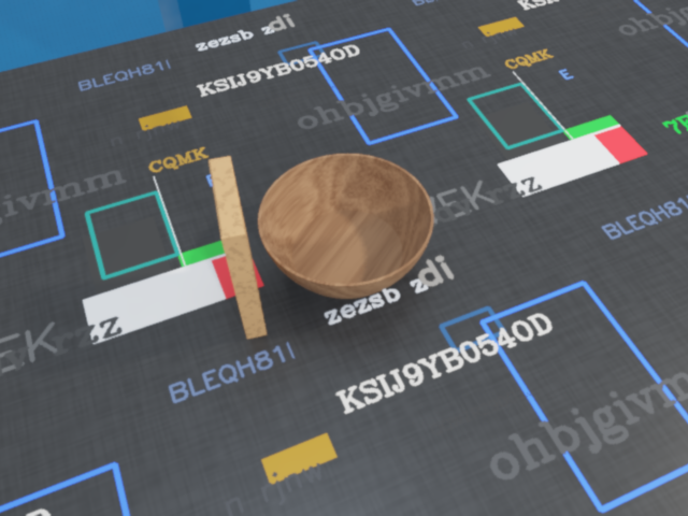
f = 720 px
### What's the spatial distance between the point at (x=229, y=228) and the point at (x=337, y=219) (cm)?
10.9 centimetres

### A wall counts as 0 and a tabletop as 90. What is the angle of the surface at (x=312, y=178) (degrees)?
21 deg

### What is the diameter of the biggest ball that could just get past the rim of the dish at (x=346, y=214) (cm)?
8.4 centimetres

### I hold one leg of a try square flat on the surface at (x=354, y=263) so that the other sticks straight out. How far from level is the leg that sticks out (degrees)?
90 deg

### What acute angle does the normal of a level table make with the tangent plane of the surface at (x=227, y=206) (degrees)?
90 deg

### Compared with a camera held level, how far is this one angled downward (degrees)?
52 deg

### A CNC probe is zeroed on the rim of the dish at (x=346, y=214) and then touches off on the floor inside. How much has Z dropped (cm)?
2.9 centimetres

